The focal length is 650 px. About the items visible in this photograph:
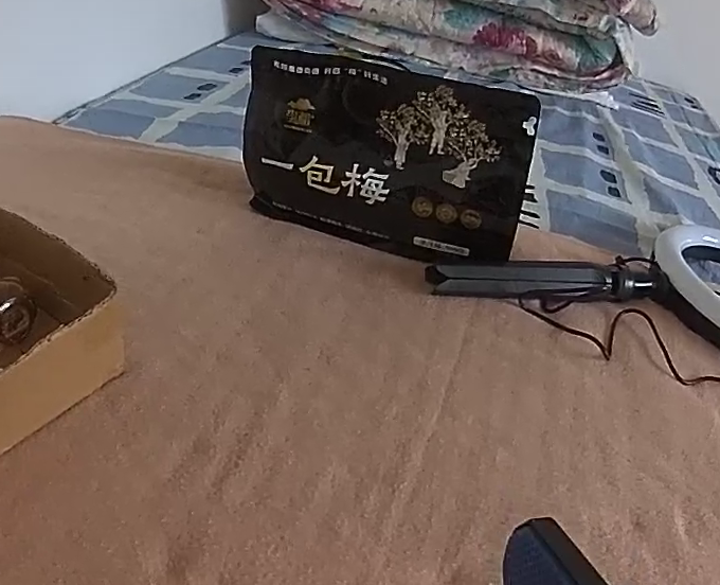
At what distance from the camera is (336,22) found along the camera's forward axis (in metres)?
1.13

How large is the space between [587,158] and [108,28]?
0.70 metres

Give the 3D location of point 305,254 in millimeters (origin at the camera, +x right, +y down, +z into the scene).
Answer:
(-44, -30, 530)

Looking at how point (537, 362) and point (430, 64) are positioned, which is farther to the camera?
point (430, 64)

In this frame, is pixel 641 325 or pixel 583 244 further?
pixel 583 244

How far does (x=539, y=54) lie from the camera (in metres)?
1.09

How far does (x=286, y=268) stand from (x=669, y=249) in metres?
0.37

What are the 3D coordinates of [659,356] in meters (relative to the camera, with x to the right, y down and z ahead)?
(0.244, 0.048, 0.487)

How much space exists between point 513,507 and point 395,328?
165mm

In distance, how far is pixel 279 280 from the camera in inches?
19.53

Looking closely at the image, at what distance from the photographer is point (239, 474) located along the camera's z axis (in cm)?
33.8

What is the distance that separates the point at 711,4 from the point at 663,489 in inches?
56.78

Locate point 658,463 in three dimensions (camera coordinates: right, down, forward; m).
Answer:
(0.201, 0.107, 0.390)

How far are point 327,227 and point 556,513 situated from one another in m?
0.32

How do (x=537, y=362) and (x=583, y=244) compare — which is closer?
(x=537, y=362)

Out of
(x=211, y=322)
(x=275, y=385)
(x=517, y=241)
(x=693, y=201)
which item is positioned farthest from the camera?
(x=693, y=201)

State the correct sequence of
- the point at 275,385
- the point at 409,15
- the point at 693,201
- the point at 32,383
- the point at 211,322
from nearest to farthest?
the point at 32,383 → the point at 275,385 → the point at 211,322 → the point at 693,201 → the point at 409,15

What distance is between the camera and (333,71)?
50.0cm

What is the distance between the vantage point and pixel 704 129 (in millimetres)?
1180

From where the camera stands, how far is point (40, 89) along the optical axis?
0.73 meters

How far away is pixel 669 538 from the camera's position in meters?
0.34

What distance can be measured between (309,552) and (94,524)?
11.0 centimetres

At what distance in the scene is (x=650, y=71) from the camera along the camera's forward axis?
1.47 m
